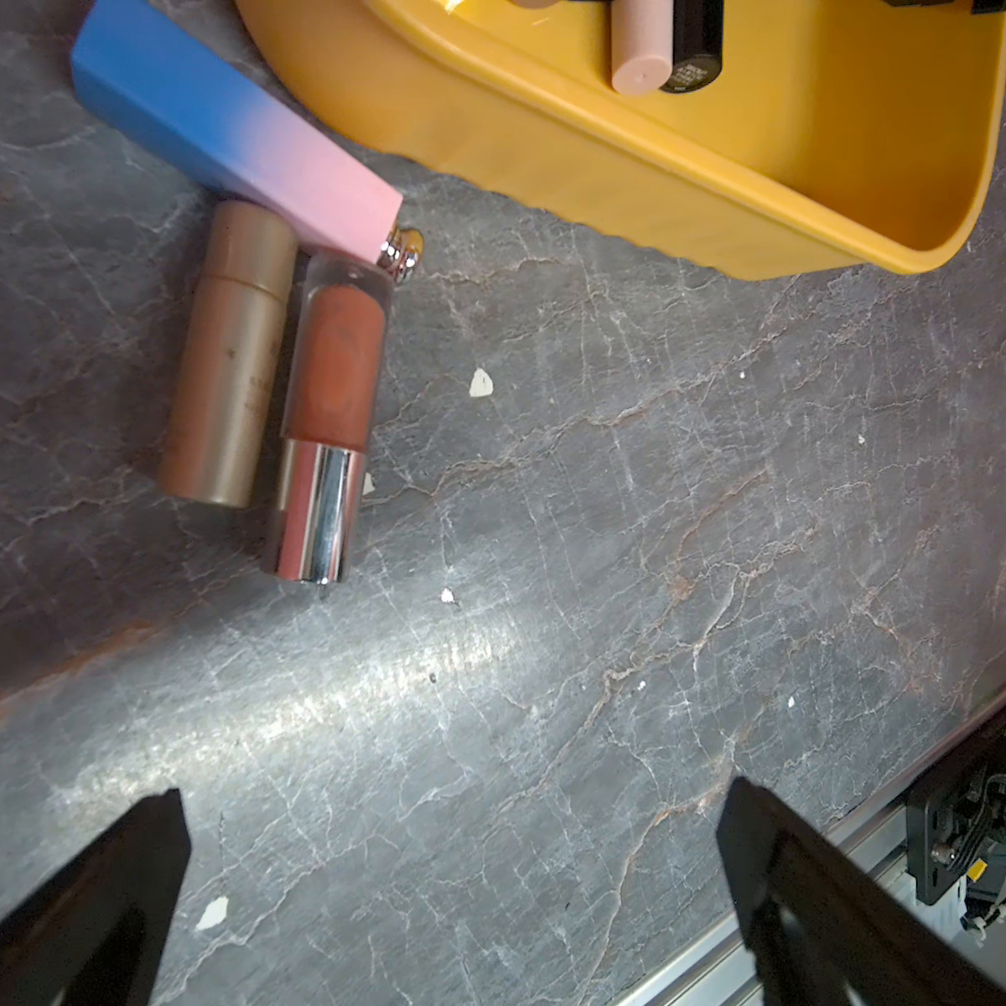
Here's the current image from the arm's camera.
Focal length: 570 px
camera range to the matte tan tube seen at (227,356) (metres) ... 0.13
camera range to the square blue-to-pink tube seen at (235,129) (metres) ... 0.12
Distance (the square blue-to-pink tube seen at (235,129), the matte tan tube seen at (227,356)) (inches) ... 2
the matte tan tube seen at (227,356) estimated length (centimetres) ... 6
